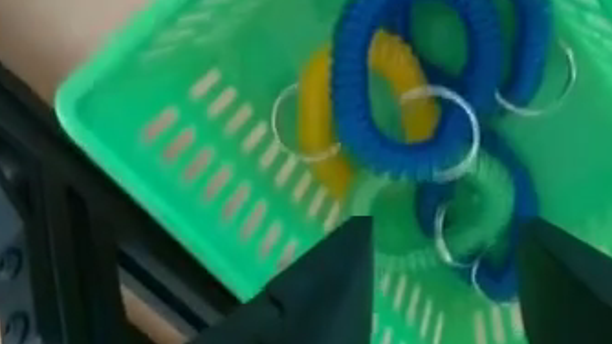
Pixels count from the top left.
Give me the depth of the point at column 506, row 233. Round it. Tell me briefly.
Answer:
0.18 meters.
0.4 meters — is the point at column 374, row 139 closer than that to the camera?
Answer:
Yes
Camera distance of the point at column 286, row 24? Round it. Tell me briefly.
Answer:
Looks like 0.18 meters.
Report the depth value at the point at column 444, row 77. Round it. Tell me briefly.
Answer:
Roughly 0.16 meters from the viewpoint.
